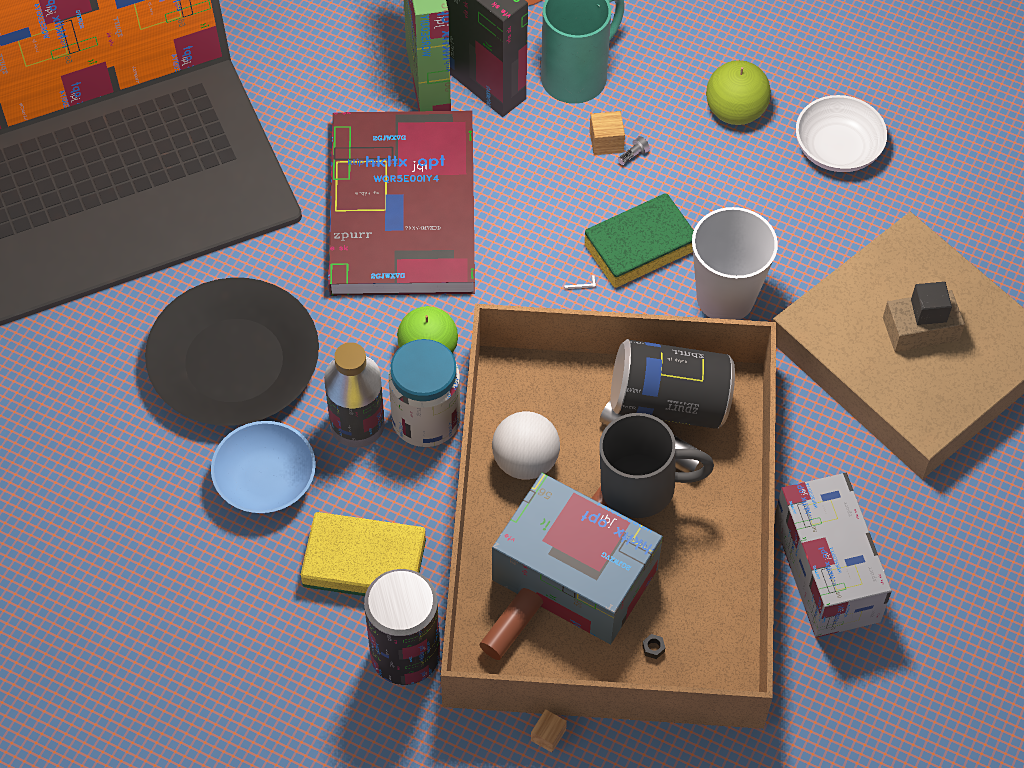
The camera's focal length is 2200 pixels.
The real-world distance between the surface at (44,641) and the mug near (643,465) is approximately 0.6 m.
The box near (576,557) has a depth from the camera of 2.1 m.
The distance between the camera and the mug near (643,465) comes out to 2.1 m.
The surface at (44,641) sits 2.1 m from the camera.
